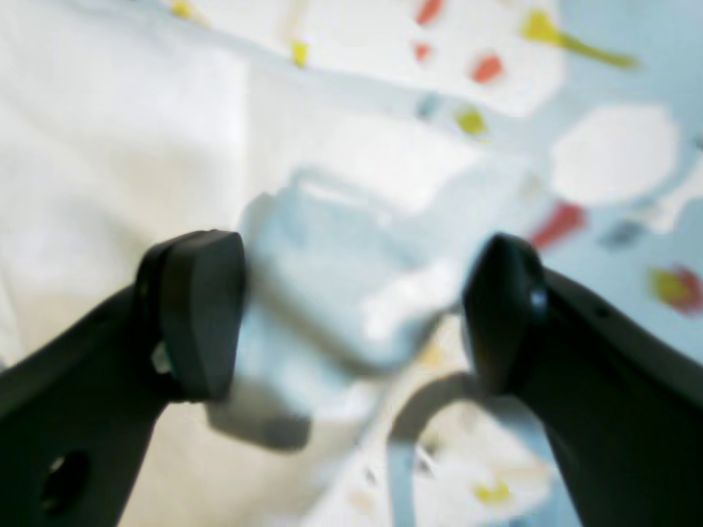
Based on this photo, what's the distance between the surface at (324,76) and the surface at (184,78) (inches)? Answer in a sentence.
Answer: The distance from the surface at (324,76) to the surface at (184,78) is 2.1 in.
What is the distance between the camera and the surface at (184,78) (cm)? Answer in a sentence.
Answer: From the lens, the surface at (184,78) is about 13.6 cm away.
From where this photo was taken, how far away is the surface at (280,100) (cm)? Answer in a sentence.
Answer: The surface at (280,100) lies at roughly 12.5 cm from the camera.
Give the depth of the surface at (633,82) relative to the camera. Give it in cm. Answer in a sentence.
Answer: In this image, the depth of the surface at (633,82) is roughly 9.0 cm.
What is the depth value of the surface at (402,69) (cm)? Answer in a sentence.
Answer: The surface at (402,69) appears at a camera distance of 10.9 cm.
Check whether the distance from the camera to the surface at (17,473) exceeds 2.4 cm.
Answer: yes
